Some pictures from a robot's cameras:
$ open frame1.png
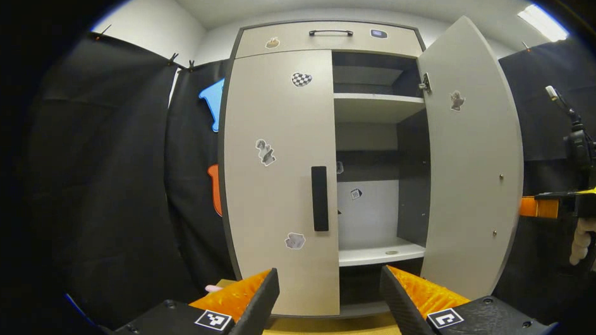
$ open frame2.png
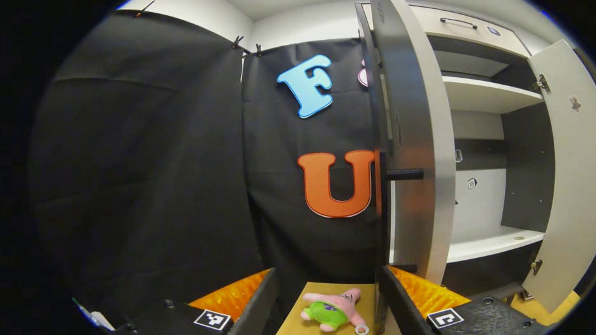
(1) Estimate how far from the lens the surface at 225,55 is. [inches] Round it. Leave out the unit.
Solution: 30
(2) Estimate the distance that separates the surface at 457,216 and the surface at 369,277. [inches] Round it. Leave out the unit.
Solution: 21
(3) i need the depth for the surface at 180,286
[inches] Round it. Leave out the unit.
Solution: 19
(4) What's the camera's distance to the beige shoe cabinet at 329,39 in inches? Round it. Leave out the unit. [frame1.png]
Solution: 16
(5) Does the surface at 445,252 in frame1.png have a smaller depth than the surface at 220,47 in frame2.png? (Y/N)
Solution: Y
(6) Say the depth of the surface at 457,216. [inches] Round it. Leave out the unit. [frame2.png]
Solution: 20
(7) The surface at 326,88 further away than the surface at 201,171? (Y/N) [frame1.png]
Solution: N
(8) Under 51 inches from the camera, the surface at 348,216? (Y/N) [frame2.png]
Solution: Y
